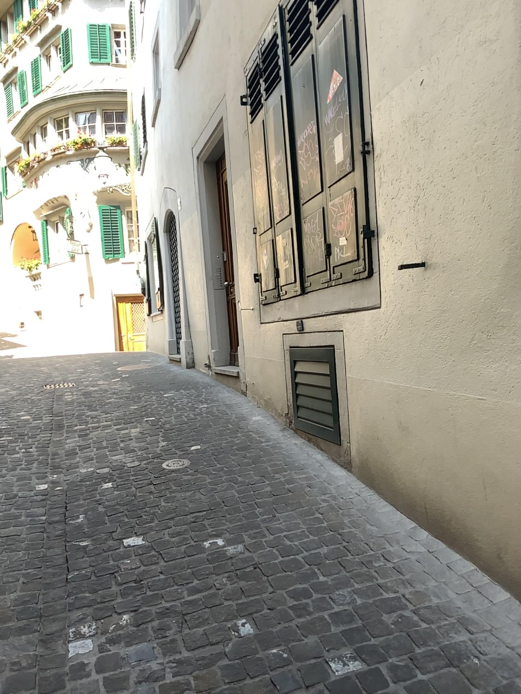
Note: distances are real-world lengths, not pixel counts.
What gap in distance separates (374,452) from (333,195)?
151 cm

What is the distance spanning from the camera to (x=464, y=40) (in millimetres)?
2158

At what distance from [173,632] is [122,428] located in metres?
2.94

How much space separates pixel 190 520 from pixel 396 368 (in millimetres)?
1325

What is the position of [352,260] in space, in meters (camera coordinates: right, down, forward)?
(0.51, -0.48, 3.27)

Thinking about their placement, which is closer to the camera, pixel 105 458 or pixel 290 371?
pixel 105 458

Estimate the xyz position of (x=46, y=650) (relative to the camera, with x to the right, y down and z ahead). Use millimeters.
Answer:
(-773, 1098, 2080)

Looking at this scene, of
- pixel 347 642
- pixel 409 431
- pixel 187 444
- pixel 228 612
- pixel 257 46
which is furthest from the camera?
pixel 257 46

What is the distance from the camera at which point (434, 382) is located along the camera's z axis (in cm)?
256

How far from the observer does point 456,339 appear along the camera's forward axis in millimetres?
2383

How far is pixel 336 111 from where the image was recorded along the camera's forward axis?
10.9ft

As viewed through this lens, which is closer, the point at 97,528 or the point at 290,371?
the point at 97,528

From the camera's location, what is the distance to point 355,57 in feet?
10.1

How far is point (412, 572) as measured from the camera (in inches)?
94.6

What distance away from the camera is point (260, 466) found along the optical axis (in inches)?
149

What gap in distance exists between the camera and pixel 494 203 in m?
2.07

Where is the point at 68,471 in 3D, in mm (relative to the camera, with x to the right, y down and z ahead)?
(-1301, 852, 3891)

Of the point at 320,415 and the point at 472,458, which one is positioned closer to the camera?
the point at 472,458

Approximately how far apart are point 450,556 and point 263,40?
403 cm

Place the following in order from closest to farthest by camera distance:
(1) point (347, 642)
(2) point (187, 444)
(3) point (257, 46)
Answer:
(1) point (347, 642), (2) point (187, 444), (3) point (257, 46)

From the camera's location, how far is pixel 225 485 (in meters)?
3.49

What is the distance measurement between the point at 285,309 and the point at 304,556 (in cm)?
223

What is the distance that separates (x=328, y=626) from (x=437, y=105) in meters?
2.06
